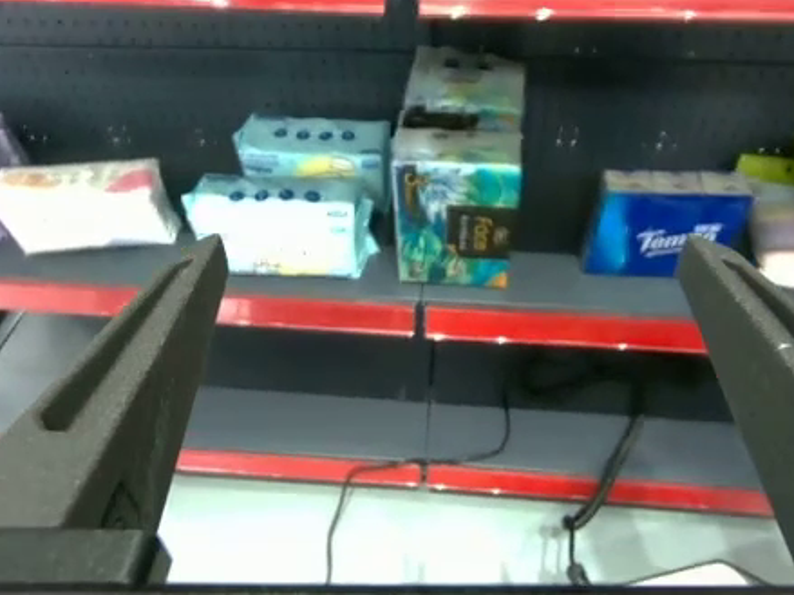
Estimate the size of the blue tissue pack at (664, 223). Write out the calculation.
True size ≈ 17.0 cm
Edge pixels: (593, 222), (745, 225)
Size in pixels = √((745 − 593)² + (225 − 222)²) = 152 px
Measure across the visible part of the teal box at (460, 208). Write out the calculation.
True size ≈ 12.9 cm
Edge pixels: (394, 206), (515, 210)
Size in pixels = √((515 − 394)² + (210 − 206)²) = 121 px
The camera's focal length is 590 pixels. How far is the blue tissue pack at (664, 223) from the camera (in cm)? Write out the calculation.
Depth = focal length × true size / size in pixels = 590 × 17.0 / 152 = 66.0 cm
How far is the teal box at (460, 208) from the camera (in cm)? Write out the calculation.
Depth = focal length × true size / size in pixels = 590 × 12.9 / 121 = 62.9 cm
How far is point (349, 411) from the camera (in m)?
1.03
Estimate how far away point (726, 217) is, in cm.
65.9
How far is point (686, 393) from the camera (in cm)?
105.0
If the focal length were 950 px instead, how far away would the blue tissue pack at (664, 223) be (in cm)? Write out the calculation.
Depth = focal length × true size / size in pixels = 950 × 17.0 / 152 = 106.2 cm
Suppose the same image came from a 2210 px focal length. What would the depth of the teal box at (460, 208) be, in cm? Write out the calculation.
Depth = focal length × true size / size in pixels = 2210 × 12.9 / 121 = 235.6 cm
